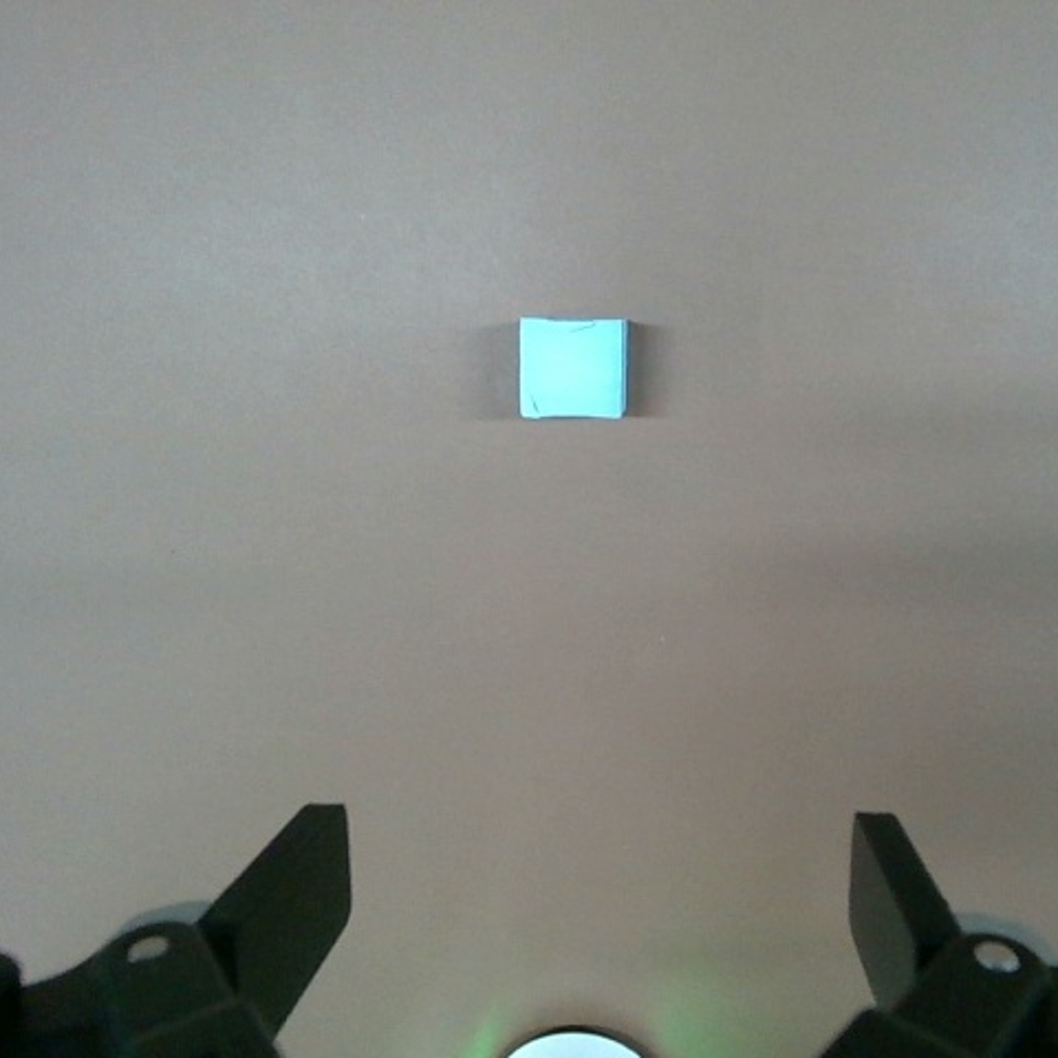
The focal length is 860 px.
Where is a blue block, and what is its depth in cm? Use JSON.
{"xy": [571, 358], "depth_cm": 51.6}
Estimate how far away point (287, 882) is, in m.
0.125
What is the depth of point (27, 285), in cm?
55.6
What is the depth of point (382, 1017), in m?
0.681
